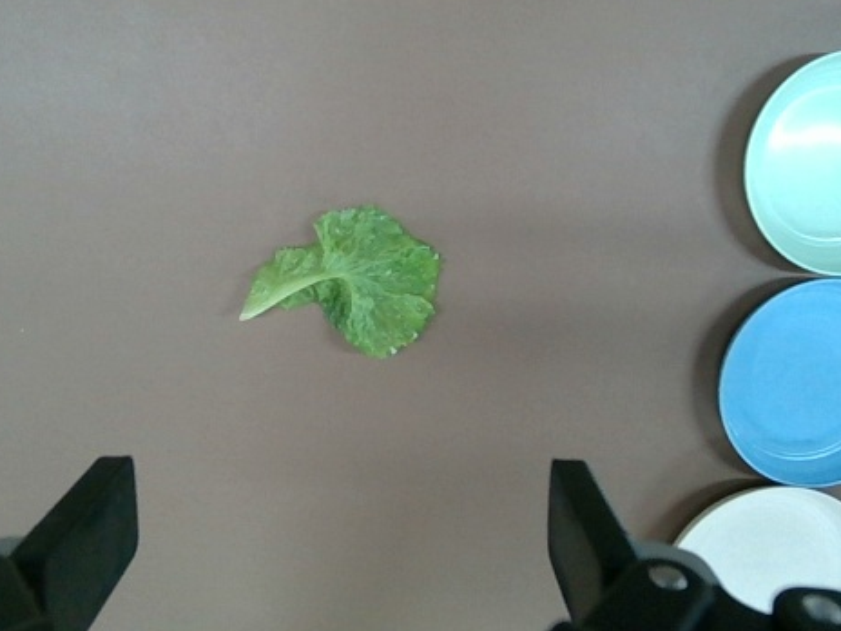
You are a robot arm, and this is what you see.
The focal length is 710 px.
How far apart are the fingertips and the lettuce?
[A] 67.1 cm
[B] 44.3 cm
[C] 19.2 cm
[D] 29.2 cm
[B] 44.3 cm
